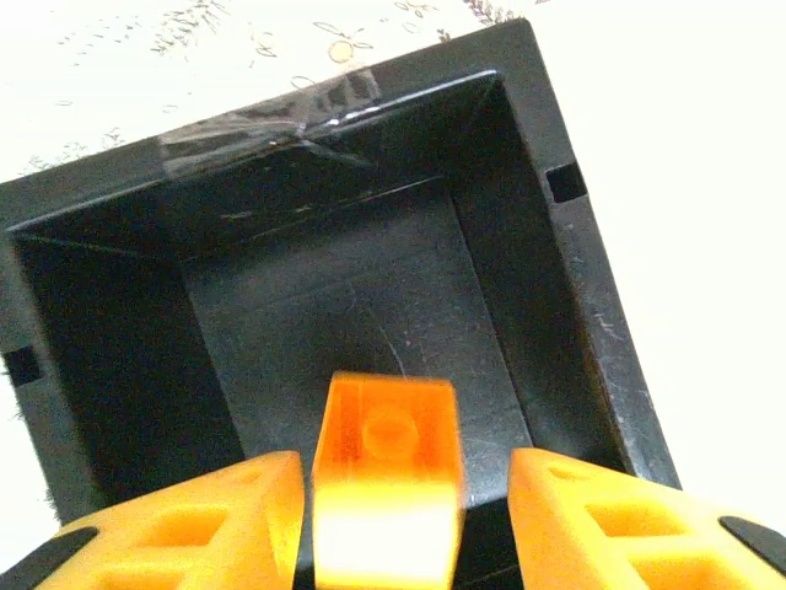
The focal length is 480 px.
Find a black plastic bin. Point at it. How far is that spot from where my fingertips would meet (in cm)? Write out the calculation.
Where the fingertips would meet: pixel (406, 470), depth ~ 9.4 cm
Black plastic bin: pixel (388, 218), depth ~ 16.7 cm
Forward = object depth - fingertip depth = 16.7 - 9.4 = 7.3 cm
Right of the fingertips ~ -0.5 cm
Down from the fingertips ~ -6.1 cm
Straight-line distance = sqrt(forward**2 + right**2 + down**2) = sqrt(7.3**2 + (-0.5)**2 + (-6.1)**2) = 9.5 cm
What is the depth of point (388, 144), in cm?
11.8
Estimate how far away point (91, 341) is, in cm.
10.5
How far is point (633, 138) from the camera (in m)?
0.171
